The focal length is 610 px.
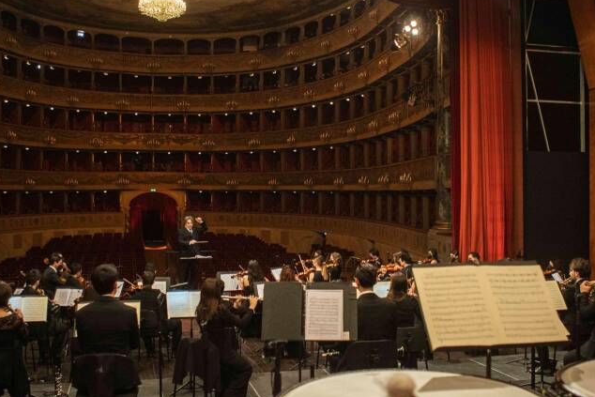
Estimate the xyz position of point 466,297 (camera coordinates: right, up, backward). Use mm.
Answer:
(859, -499, -3102)

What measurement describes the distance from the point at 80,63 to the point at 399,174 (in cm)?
1590

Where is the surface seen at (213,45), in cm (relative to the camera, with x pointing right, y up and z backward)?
(-408, 744, -2984)

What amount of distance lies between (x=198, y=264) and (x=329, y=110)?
10452 mm

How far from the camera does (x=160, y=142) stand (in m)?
29.1

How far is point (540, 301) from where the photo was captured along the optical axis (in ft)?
10.5

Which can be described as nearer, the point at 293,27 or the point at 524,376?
the point at 524,376

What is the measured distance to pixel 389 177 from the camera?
20.1 m

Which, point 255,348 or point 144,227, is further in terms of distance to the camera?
point 144,227

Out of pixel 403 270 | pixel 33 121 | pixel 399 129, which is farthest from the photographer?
pixel 33 121

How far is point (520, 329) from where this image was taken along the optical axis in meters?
3.12

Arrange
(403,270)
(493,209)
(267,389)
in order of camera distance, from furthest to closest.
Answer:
(493,209) → (403,270) → (267,389)

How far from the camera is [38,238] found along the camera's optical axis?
2566cm

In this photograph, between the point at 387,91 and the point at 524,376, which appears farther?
the point at 387,91

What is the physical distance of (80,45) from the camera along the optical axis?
28555 mm

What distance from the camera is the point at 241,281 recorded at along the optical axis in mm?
11009

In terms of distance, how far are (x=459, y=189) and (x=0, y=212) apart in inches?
772

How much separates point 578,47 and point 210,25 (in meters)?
19.6

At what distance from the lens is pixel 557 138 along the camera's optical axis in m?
12.5

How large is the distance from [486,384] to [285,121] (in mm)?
25391

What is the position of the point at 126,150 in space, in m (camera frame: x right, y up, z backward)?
(-8.05, 2.26, -29.04)

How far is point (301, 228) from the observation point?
2615cm

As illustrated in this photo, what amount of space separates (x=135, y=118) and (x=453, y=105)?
68.3 feet
